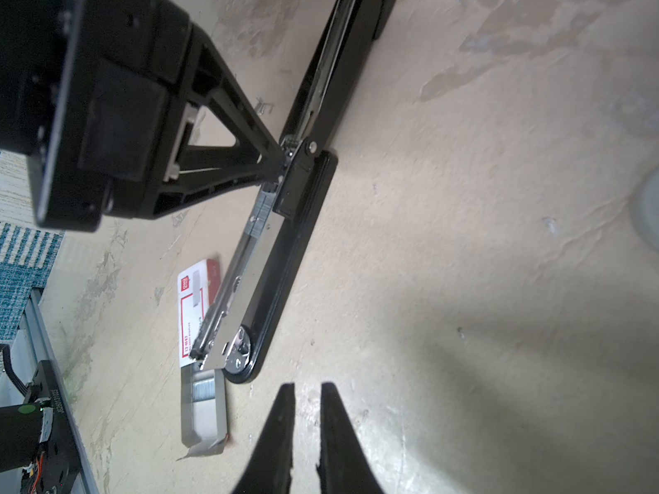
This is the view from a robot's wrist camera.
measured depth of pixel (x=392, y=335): 14.0 centimeters
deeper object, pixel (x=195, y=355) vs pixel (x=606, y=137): pixel (x=195, y=355)
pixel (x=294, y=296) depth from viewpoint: 17.4 centimeters
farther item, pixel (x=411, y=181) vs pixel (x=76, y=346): pixel (x=76, y=346)
